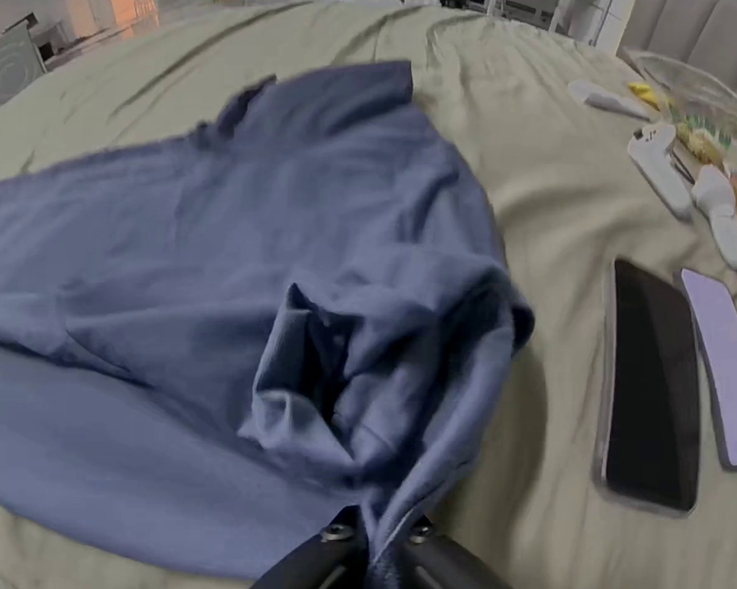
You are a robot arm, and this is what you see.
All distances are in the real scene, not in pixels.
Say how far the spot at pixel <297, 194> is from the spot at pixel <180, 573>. 22.8 cm
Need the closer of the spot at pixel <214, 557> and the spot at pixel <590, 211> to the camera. the spot at pixel <214, 557>
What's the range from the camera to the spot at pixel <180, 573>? 11.2 cm
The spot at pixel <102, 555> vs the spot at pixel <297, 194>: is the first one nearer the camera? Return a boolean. true
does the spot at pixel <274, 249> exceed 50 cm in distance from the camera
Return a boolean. false
